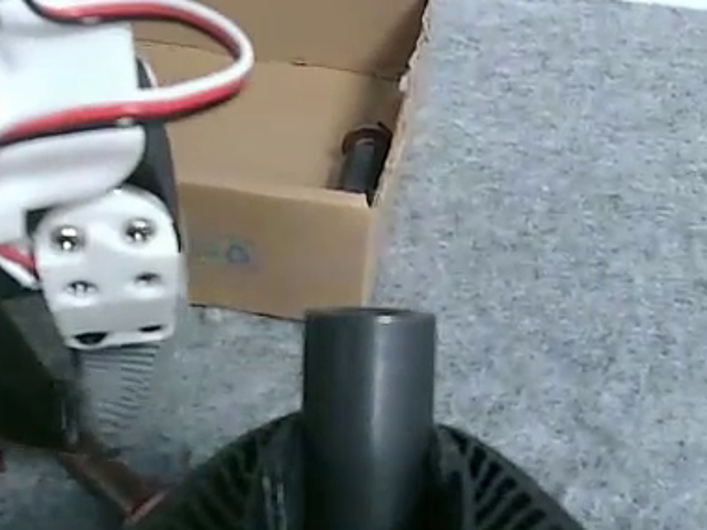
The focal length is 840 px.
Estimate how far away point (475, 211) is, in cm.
30.7
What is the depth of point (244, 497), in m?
0.104
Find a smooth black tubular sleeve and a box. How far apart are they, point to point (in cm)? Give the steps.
Smooth black tubular sleeve: at (365, 356), depth ≈ 12.1 cm
Box: at (283, 246), depth ≈ 24.0 cm
Gap in the image plane ≈ 3.7 cm
Depth gap = 24.0 − 12.1 = 11.9 cm
Distance = √(gap in the image plane² + depth gap²) = √(3.7² + 11.9²) = 12.5 cm
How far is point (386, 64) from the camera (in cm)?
35.7
